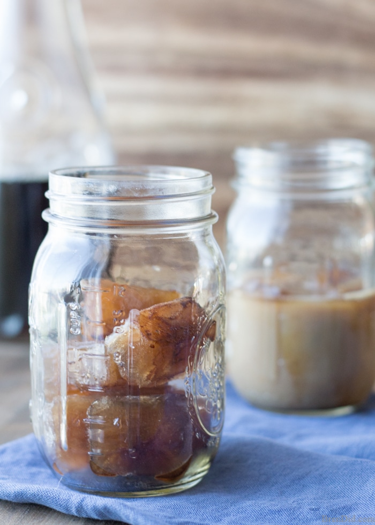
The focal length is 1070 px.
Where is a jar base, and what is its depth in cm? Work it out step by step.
Pixel: (143, 492)
Edge pixels: (61, 483), (201, 480)
Size in the image = sqrt((201 - 61)^2 + (483 - 480)^2) = 140 px
Real size: about 5.7 cm
Distance = focal length * real size / size in the image = 1070 * 5.7 / 140 = 43.6 cm
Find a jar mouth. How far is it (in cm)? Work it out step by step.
Pixel: (130, 196)
Edge pixels: (46, 196), (210, 196)
Size in the image = 210 - 46 = 164 px
Real size: about 6.7 cm
Distance = focal length * real size / size in the image = 1070 * 6.7 / 164 = 43.7 cm
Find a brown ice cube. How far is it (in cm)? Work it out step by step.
Pixel: (158, 341)
Edge pixels: (119, 370), (203, 309)
Size in the image = sqrt((203 - 119)^2 + (370 - 309)^2) = 104 px
Real size: about 4.2 cm
Distance = focal length * real size / size in the image = 1070 * 4.2 / 104 = 43.2 cm
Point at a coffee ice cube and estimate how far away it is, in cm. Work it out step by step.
Pixel: (114, 304)
Edge pixels: (84, 312), (177, 292)
Size in the image = sqrt((177 - 84)^2 + (312 - 292)^2) = 95 px
Real size: about 3.8 cm
Distance = focal length * real size / size in the image = 1070 * 3.8 / 95 = 42.8 cm
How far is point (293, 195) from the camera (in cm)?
56.1
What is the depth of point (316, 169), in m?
0.56
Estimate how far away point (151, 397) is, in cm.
42.9
